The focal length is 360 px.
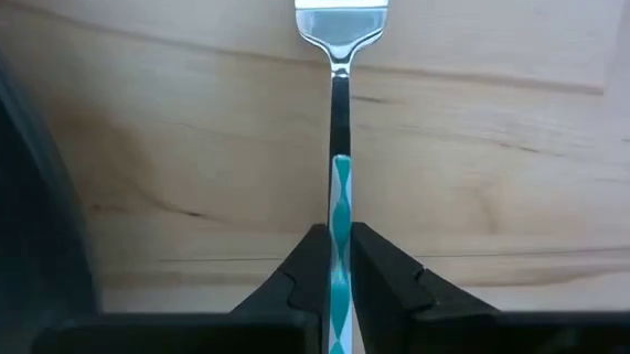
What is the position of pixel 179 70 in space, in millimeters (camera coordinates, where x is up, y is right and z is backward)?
(32, -40, -105)

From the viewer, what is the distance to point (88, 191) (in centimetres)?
10.6

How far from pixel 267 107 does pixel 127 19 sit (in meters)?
0.05

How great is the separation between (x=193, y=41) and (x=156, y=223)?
58 mm

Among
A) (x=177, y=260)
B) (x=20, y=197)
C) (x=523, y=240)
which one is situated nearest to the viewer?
(x=20, y=197)

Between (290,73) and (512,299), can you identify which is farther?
(512,299)

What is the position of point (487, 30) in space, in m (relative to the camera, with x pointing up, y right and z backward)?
(0.049, 0.057, -0.120)

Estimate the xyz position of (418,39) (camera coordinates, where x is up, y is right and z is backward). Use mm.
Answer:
(45, 34, -116)

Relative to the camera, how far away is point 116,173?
10.7 cm

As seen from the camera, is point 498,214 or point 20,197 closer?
point 20,197

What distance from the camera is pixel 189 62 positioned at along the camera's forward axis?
0.345ft

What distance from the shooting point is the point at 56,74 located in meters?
0.10

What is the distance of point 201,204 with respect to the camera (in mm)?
115

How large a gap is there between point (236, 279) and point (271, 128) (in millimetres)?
53

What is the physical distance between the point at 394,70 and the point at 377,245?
0.06m

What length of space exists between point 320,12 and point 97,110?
0.230ft

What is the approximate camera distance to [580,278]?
0.15 meters

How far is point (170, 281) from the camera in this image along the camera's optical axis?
0.386 feet

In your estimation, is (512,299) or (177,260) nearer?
(177,260)

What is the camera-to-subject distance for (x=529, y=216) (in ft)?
0.45

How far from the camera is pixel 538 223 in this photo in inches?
5.47

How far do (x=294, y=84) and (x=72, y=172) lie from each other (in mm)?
72

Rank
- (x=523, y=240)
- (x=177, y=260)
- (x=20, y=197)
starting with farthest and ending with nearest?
1. (x=523, y=240)
2. (x=177, y=260)
3. (x=20, y=197)
